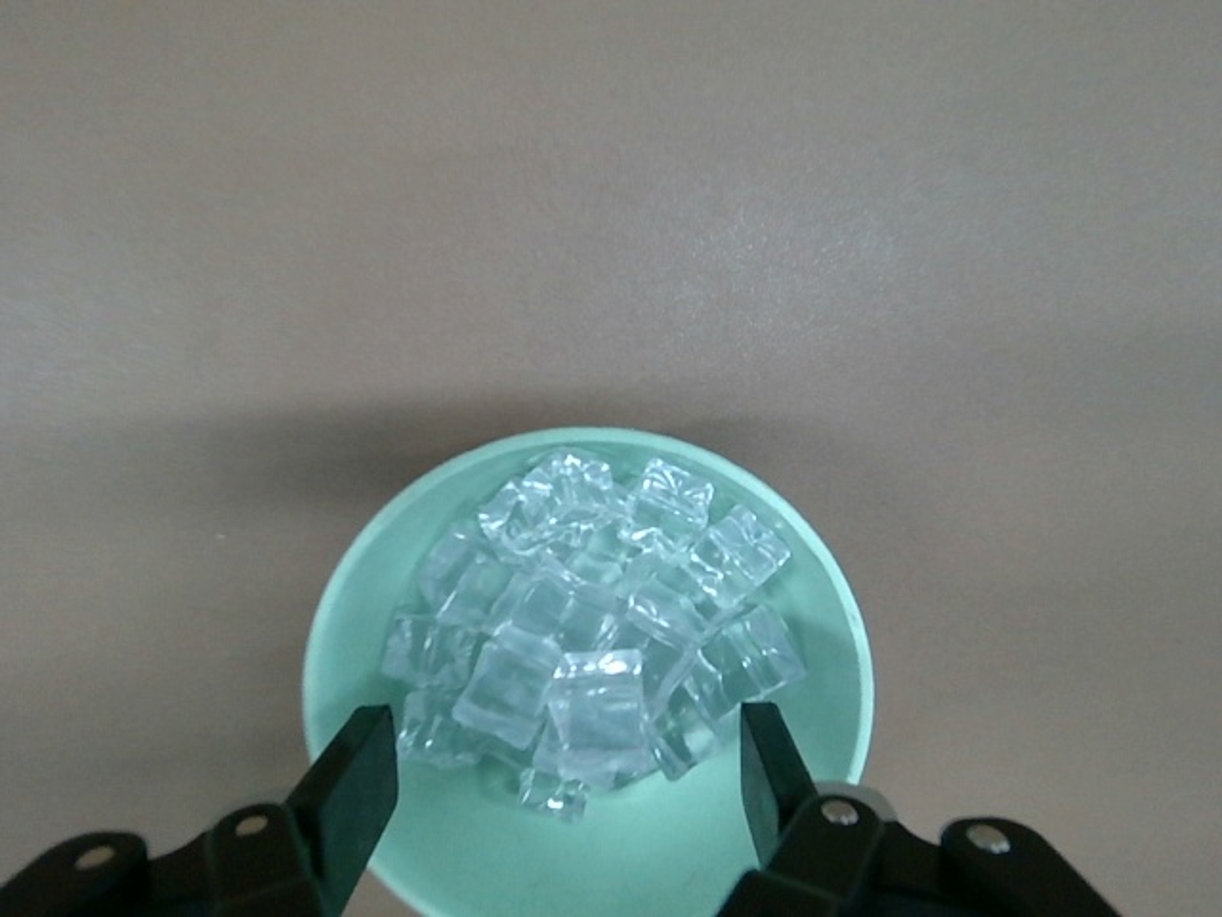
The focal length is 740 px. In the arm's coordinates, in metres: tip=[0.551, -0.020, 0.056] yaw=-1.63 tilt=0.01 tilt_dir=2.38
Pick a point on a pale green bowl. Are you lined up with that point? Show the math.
Pale green bowl: pixel (659, 849)
Spot straight below the gripper: (575, 663)
Offset right in the image ≈ 0.022 m
Offset up in the image ≈ -0.051 m
Image right, in the arm's axes = (cos(yaw), sin(yaw)) = (cos(-1.63), sin(-1.63)) = (-0.059, -0.998)
Image up, in the arm's axes = (-sin(yaw), cos(yaw)) = (0.998, -0.059)
Move = offset right × image right + offset up × image up = 0.022 × (-0.059, -0.998) + (-0.051) × (0.998, -0.059) = (-0.052, -0.019) m
Goal = tip + move = (0.551, -0.020) + (-0.052, -0.019) = (0.499, -0.039) m
Distance to move = √((-0.052)² + (-0.019)²) = 0.055 m
Lined up (within 0.02 m)? 0.055 ≥ 0.02, so no
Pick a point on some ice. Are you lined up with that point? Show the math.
Ice: pixel (503, 702)
Spot straight below the gripper: (575, 663)
Offset right in the image ≈ -0.020 m
Offset up in the image ≈ -0.011 m
Image right, in the arm's axes = (cos(yaw), sin(yaw)) = (cos(-1.63), sin(-1.63)) = (-0.059, -0.998)
Image up, in the arm's axes = (-sin(yaw), cos(yaw)) = (0.998, -0.059)
Move = offset right × image right + offset up × image up = -0.020 × (-0.059, -0.998) + (-0.011) × (0.998, -0.059) = (-0.010, 0.021) m
Goal = tip + move = (0.551, -0.020) + (-0.010, 0.021) = (0.541, 0.001) m
Distance to move = √((-0.010)² + 0.021²) = 0.023 m
Lined up (within 0.02 m)? 0.023 ≥ 0.02, so no
